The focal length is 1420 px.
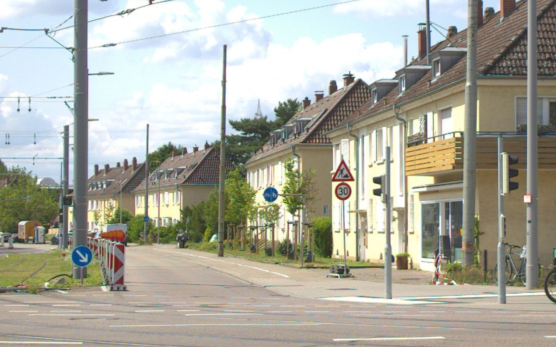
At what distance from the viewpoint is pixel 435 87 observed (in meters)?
55.1

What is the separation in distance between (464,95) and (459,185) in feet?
10.1

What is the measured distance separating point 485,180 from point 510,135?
4609 mm

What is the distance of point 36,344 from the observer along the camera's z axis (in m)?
16.9

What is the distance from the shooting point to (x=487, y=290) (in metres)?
35.6

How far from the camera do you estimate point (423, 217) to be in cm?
5444

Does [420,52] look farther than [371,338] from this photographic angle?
Yes

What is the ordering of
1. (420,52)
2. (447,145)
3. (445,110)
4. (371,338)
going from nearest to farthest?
(371,338), (447,145), (445,110), (420,52)

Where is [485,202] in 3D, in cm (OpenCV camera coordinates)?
(580, 82, 3980)

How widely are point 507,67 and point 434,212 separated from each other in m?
8.95

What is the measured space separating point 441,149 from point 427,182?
22.4 ft

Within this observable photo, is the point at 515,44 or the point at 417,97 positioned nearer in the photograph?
the point at 515,44

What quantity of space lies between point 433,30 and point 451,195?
1888 centimetres

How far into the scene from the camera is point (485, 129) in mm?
39850

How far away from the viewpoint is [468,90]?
47.1 metres

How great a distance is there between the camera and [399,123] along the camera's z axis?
58760 millimetres

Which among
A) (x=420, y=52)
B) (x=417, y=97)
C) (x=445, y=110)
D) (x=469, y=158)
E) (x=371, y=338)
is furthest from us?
(x=420, y=52)

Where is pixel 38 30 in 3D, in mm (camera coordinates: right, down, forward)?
(-4982, -2973, 29769)

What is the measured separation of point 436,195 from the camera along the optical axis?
172 feet

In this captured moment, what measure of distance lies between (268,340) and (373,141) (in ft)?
154

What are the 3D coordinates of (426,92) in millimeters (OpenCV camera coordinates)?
(5907, -3208, 56494)

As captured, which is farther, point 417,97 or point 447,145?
point 417,97

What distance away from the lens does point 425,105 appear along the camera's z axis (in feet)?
175
